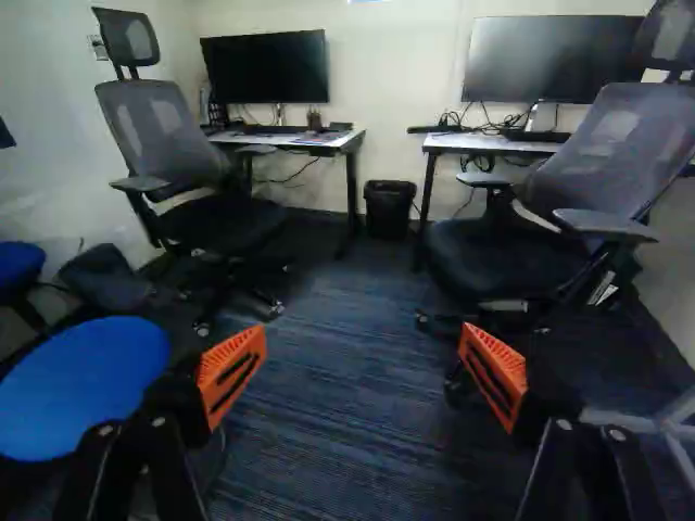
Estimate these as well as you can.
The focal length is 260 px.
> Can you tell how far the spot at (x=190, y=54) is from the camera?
1.705 m.
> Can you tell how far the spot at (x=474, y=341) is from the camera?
0.163 m.
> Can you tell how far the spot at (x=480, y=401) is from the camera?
1.004 m.
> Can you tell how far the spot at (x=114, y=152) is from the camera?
1.379 m.
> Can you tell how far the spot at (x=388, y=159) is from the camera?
1.882 m.
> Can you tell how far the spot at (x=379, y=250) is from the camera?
1.902 m.
